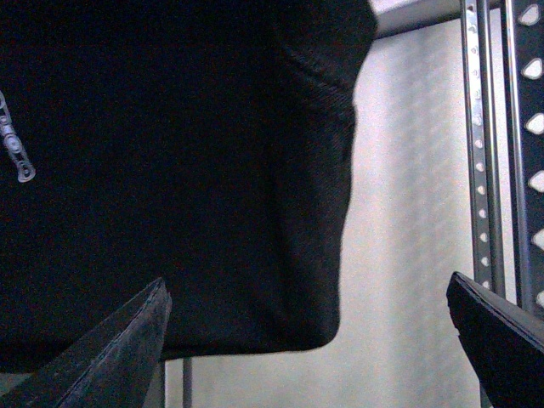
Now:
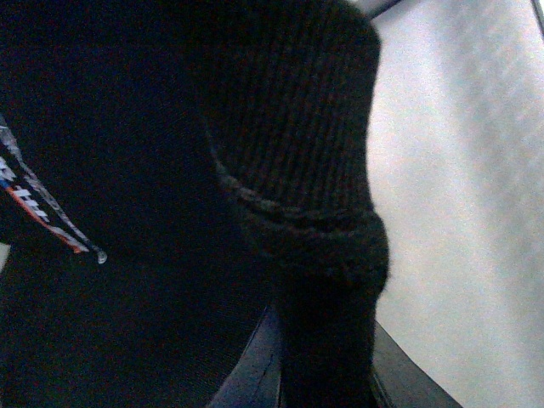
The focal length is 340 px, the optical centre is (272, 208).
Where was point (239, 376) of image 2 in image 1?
on the gripper
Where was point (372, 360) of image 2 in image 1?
on the gripper
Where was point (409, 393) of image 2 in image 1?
on the gripper
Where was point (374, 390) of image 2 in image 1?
on the gripper
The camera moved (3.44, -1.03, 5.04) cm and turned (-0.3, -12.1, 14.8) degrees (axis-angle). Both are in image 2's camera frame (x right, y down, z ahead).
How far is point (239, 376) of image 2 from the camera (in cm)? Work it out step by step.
In image 1: it moves with the camera, so can't triangulate
Depth by eye ~ 6.4 cm
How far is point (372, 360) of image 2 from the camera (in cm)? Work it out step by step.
In image 1: it moves with the camera, so can't triangulate
Depth by eye ~ 6.7 cm
